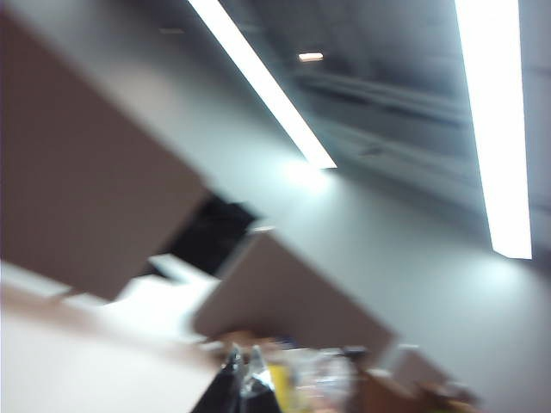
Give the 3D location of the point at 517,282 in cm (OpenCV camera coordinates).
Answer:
(287.4, 91.9, 480.5)

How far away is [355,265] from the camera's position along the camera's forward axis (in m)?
5.287

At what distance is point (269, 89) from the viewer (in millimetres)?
4886

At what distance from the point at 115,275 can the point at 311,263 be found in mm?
538

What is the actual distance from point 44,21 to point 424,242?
17.613 ft

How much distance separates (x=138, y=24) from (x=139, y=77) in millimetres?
690

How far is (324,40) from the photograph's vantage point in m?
4.464

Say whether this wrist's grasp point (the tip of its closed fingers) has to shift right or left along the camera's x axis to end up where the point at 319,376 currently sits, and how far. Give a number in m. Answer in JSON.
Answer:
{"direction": "right", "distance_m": 0.101}

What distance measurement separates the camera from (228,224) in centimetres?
378.3

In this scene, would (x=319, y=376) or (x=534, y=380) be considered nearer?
(x=319, y=376)

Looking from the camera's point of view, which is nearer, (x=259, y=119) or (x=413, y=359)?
(x=413, y=359)

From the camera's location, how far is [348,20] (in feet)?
13.050

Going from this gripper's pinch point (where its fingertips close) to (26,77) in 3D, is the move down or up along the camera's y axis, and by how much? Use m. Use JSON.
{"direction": "up", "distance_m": 0.225}

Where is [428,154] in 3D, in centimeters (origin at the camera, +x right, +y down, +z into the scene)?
(183.5, -67.1, 494.3)

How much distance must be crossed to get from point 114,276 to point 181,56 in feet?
16.975

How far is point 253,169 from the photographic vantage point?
225.09 inches

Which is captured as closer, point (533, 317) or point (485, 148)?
point (485, 148)

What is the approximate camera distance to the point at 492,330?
15.024ft

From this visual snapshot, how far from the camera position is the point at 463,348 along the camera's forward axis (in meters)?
4.543

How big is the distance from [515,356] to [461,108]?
2.834 meters

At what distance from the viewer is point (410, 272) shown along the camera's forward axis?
5101mm

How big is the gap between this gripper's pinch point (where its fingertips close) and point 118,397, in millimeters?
594

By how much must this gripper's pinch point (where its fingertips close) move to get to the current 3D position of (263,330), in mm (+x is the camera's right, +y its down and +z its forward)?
(-45, 316, 1026)

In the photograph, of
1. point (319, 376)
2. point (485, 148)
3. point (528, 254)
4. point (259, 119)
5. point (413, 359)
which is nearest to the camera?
point (319, 376)

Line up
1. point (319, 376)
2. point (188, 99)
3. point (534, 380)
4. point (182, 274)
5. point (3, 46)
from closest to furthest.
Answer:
point (3, 46) → point (319, 376) → point (182, 274) → point (534, 380) → point (188, 99)

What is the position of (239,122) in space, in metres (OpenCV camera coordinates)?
(-0.630, -1.246, 5.719)

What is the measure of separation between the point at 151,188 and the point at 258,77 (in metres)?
4.296
